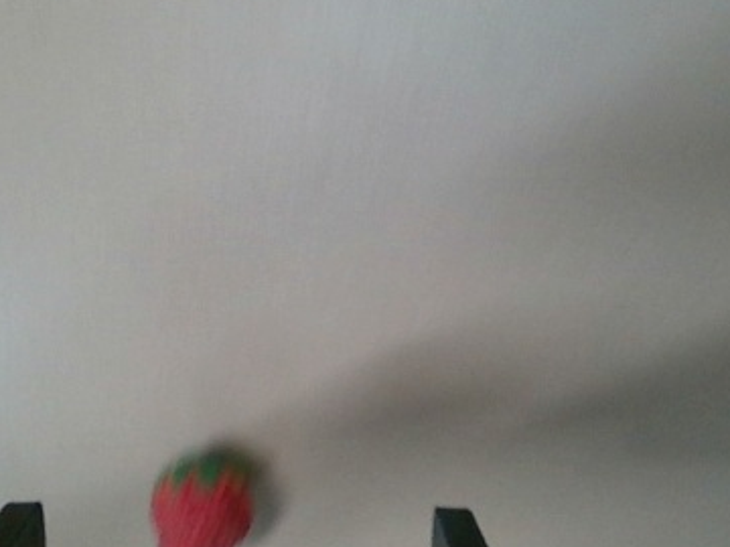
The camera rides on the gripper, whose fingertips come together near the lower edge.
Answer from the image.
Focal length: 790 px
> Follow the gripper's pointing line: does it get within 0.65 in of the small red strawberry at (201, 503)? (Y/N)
N
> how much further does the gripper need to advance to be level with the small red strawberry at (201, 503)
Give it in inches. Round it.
3 in
